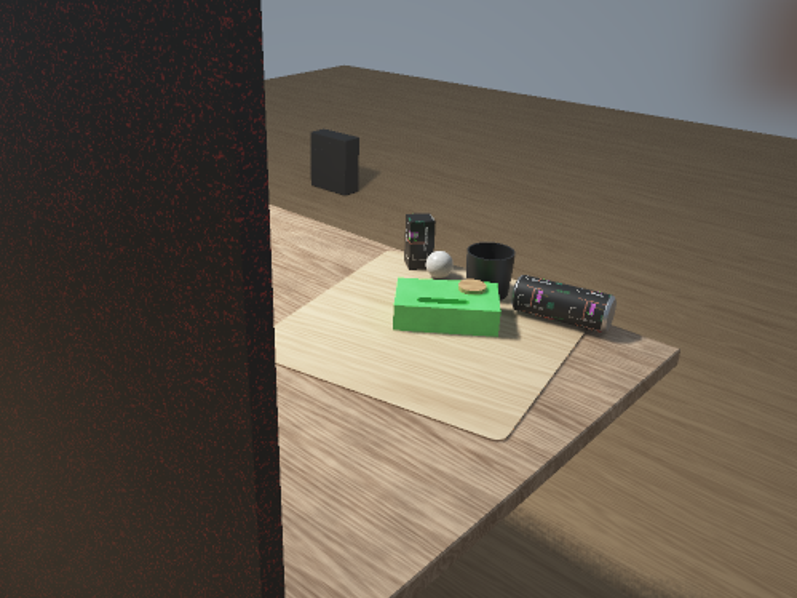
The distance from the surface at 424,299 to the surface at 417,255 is 18.1 centimetres.
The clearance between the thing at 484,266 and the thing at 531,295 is 2.1 centimetres.
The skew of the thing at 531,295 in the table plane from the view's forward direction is 63°.
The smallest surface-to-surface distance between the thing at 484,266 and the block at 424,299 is 1.4 centimetres.
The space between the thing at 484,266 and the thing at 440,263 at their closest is 3.3 centimetres.
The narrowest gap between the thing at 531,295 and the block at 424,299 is 2.0 centimetres.
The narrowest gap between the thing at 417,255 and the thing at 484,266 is 7.8 centimetres.
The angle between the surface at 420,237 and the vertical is 0°.
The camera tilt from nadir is 64°.
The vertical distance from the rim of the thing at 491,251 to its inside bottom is 6.6 centimetres.
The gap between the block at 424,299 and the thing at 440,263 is 7.5 centimetres.
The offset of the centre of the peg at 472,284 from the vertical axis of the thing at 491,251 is 8.0 centimetres.
